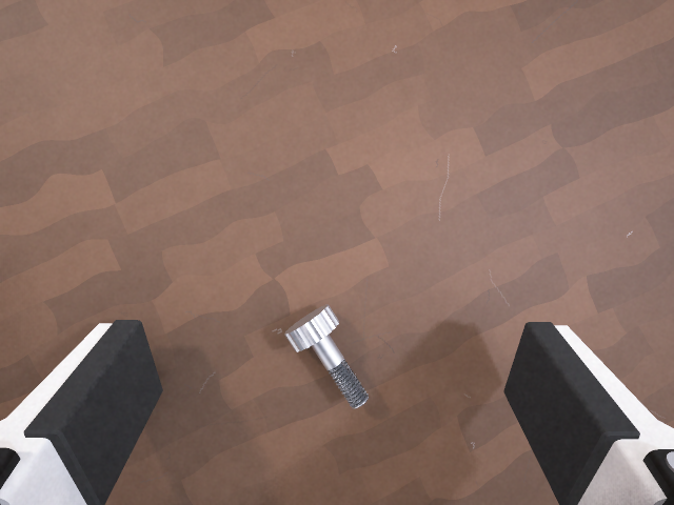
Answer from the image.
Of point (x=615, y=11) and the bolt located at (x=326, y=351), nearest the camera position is the bolt located at (x=326, y=351).
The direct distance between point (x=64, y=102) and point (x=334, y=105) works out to 77 millimeters.
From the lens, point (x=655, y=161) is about 120 millimeters away.
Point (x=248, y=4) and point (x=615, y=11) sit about 118 millimeters from each other.
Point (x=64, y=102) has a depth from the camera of 104 millimeters.
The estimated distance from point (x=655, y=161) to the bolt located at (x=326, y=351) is 122 millimeters.
